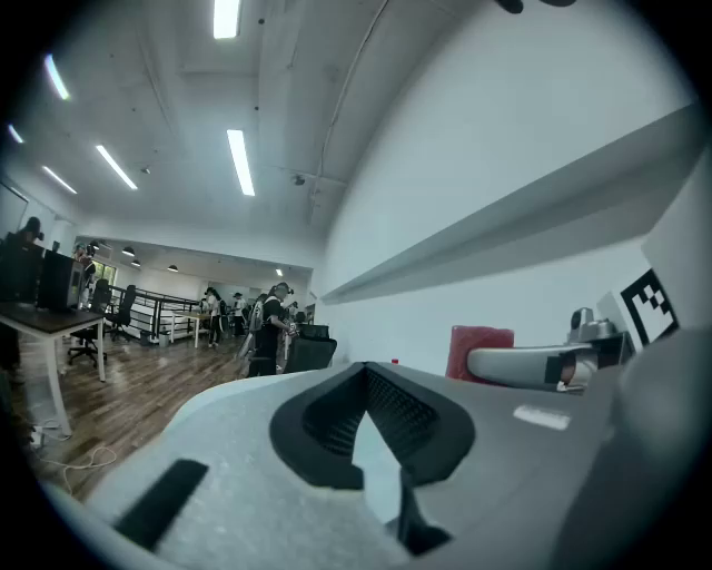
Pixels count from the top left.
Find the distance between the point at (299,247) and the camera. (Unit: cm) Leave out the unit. 360.5
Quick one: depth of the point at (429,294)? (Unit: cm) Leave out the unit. 80.9
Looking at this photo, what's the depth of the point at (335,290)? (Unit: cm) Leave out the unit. 209.5
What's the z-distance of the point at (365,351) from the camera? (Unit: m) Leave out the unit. 1.402
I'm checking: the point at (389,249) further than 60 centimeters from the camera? Yes
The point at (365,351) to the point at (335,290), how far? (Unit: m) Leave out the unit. 0.930
